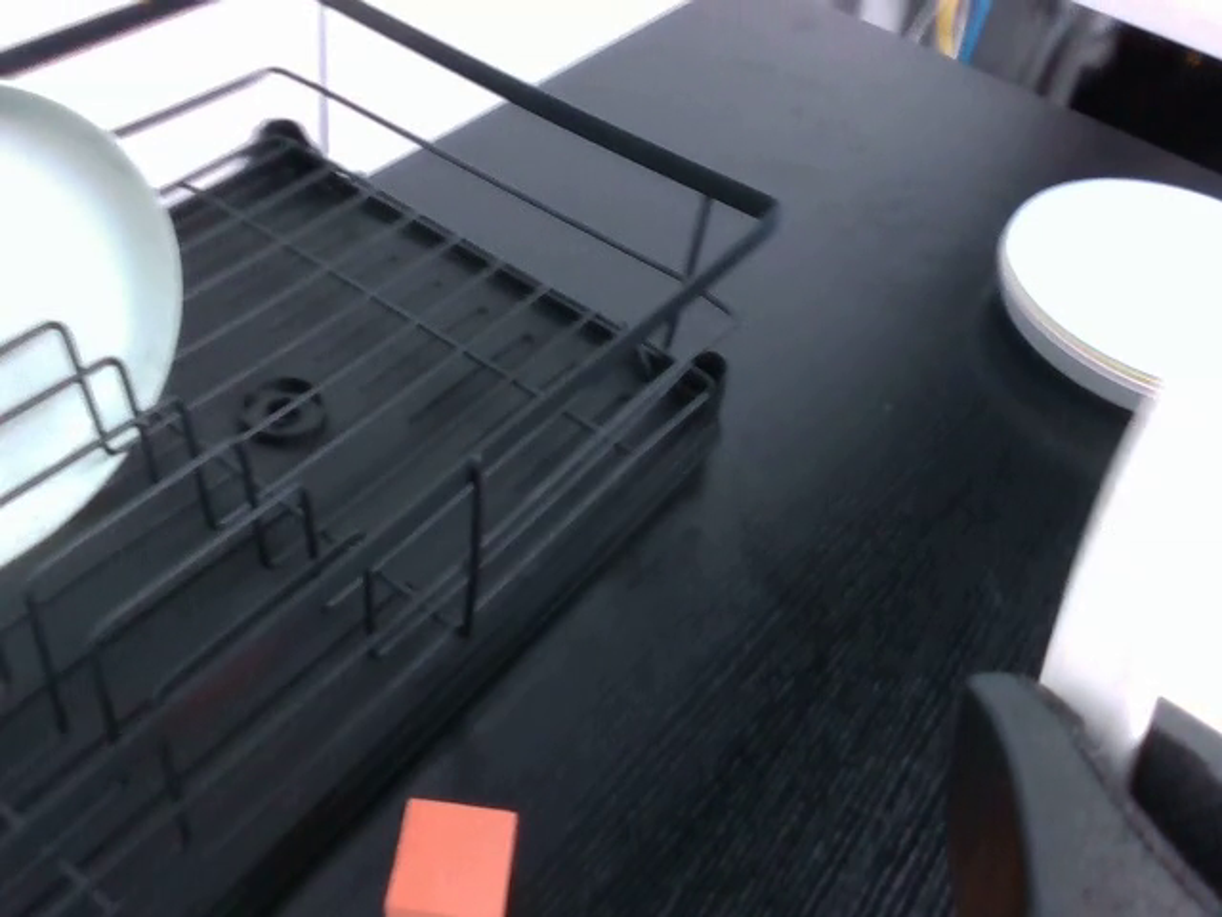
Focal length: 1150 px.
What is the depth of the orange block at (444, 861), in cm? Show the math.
Real size: about 3.8 cm
Edges: (394, 855), (510, 871)
Apparent size = sqrt((510 - 394)^2 + (871 - 855)^2) = 117 px
Distance = focal length * real size / apparent size = 1150 * 3.8 / 117 = 37.4 cm
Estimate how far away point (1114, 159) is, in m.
0.857
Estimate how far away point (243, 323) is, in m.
0.598
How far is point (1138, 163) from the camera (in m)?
0.859
